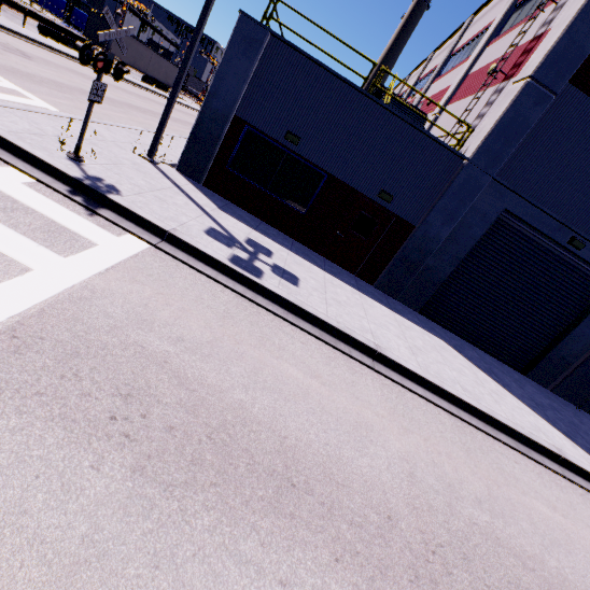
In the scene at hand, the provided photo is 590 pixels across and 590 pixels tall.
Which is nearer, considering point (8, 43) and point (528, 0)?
point (528, 0)

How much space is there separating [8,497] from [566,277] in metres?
15.5

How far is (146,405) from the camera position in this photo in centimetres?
347

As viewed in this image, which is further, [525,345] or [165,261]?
[525,345]

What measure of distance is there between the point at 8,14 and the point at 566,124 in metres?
38.8

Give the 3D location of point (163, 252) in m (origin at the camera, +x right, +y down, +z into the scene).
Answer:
(-2.55, -0.82, 6.49)

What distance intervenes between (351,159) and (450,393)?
298 inches

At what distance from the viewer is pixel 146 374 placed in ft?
12.5

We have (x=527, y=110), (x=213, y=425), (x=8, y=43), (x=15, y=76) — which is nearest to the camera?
(x=213, y=425)

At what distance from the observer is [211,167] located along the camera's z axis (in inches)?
453

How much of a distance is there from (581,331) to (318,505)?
13686mm

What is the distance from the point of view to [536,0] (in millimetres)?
13826

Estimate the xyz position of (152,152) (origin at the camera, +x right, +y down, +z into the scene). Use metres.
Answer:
(-4.46, -4.44, 10.47)

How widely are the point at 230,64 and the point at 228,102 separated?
1.03 metres

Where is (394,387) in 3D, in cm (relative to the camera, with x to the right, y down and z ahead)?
(199, 185, 707)

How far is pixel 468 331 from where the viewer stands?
1351 centimetres

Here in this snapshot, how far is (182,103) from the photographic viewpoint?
43545mm

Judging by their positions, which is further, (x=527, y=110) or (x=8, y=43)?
(x=8, y=43)

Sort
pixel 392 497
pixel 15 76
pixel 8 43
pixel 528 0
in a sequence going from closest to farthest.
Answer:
pixel 392 497 → pixel 15 76 → pixel 528 0 → pixel 8 43

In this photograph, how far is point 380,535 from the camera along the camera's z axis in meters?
3.75

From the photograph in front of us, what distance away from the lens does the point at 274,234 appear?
11208 mm

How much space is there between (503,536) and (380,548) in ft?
8.14

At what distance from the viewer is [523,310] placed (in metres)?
13.1
